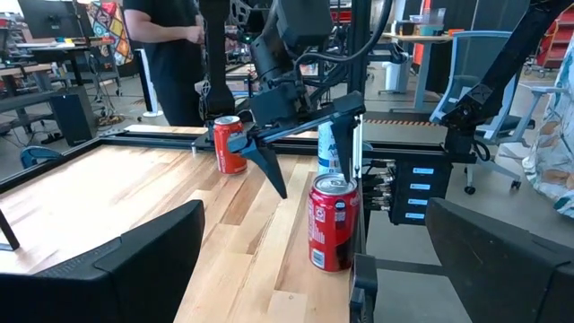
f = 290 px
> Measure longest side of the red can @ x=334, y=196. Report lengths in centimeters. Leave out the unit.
13.3
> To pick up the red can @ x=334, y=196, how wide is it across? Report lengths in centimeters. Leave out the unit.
5.7
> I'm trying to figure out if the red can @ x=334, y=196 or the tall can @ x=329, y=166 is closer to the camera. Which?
red can
